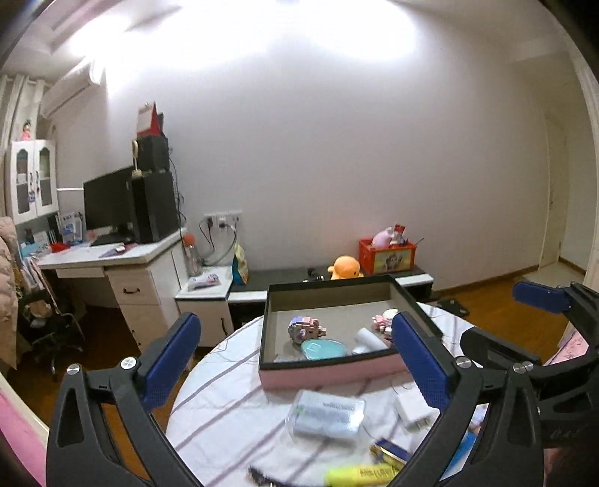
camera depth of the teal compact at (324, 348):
321 mm.
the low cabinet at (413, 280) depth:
1182 mm.
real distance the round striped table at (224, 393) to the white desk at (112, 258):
985 mm.
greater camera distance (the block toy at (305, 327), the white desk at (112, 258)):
The white desk.
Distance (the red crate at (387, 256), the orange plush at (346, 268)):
290 mm.
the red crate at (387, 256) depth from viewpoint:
1280 mm.
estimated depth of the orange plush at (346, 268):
1198 mm.
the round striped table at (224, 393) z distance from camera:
273 mm.
